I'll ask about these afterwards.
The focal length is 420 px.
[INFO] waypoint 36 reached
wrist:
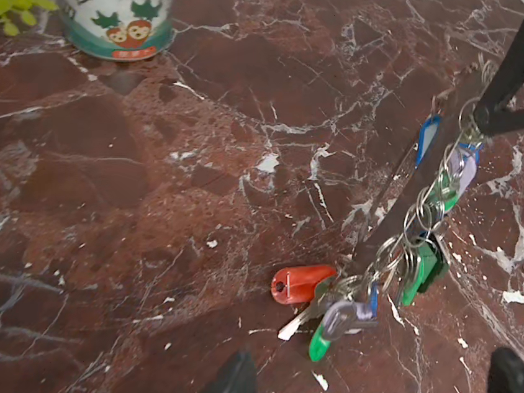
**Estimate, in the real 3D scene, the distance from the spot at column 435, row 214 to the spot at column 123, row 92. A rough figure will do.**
10 inches

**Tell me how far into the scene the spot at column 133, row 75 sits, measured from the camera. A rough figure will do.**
15 inches

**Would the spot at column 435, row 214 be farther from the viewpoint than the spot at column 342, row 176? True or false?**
False

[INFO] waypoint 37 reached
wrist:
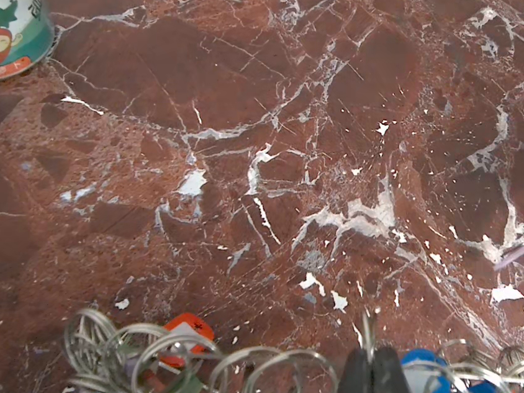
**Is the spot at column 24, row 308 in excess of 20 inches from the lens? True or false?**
False

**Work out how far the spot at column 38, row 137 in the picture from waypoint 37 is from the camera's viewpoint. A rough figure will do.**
12 inches

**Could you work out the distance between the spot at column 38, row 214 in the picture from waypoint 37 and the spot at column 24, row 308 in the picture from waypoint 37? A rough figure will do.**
2 inches

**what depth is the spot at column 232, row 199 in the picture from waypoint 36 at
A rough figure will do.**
13 inches

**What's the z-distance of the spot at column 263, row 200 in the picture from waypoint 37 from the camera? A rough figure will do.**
12 inches

